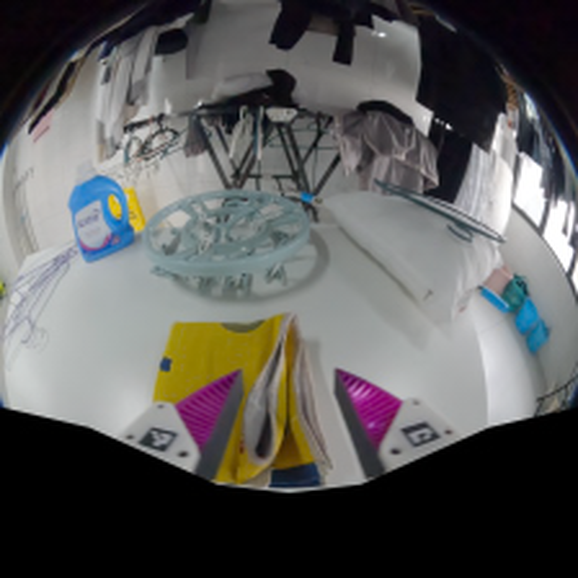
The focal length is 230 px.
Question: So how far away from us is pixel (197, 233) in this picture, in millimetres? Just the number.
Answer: 401

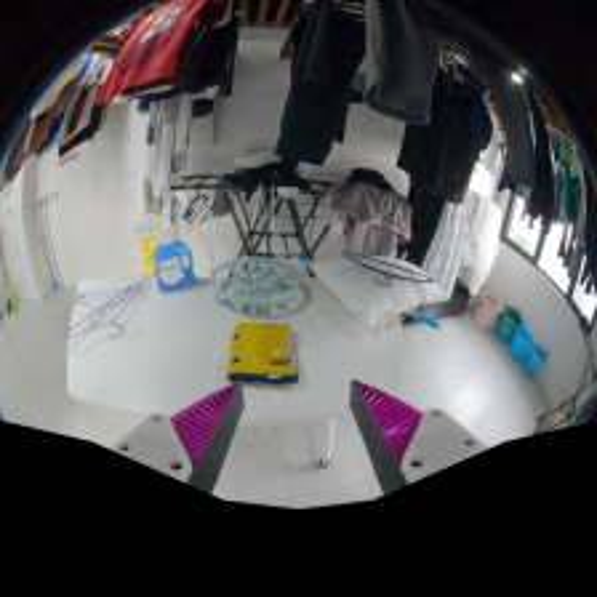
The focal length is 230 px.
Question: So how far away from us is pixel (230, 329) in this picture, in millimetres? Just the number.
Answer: 670

